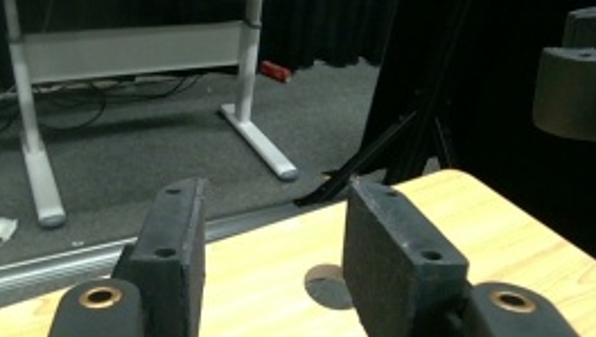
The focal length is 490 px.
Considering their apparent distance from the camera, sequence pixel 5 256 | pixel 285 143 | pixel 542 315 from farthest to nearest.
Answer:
pixel 285 143
pixel 5 256
pixel 542 315

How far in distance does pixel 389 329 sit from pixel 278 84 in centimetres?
217.3

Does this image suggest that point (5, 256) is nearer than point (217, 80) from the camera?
Yes

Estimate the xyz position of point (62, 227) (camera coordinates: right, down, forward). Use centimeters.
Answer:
(-63.3, 15.7, 123.7)

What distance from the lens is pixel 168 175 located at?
1515mm

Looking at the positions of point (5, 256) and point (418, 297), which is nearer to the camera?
point (418, 297)

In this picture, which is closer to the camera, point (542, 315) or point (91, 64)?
point (542, 315)

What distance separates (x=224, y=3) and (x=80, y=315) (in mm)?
2062

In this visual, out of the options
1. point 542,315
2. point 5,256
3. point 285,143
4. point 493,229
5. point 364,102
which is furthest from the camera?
point 364,102

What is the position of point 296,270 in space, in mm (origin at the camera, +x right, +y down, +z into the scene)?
(-2, 86, 416)

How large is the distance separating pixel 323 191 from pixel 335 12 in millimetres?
1170

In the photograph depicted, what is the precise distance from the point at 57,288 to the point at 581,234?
4.051 feet

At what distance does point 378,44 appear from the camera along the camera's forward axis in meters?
2.61

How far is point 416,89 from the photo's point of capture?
146.0cm

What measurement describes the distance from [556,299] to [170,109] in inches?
63.84

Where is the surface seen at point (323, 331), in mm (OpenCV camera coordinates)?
(19, 122, 368)

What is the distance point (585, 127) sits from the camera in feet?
0.48

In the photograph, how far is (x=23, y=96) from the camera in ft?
4.34

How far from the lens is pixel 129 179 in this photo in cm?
145.8

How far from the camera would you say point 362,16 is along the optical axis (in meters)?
2.45

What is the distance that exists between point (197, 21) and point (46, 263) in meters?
1.20

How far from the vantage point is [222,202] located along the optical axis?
145.1cm

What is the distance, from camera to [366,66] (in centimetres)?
256.4
